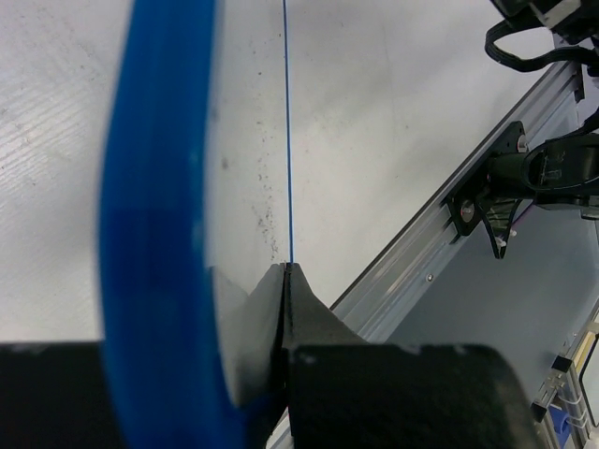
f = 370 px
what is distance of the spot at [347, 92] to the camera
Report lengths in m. 0.361 meters
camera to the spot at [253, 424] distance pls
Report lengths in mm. 62 millimeters
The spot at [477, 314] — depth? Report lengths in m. 0.542 meters
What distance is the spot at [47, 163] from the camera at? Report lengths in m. 0.232 meters
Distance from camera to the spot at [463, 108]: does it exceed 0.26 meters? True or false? True
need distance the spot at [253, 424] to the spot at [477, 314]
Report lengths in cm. 56.1 centimeters
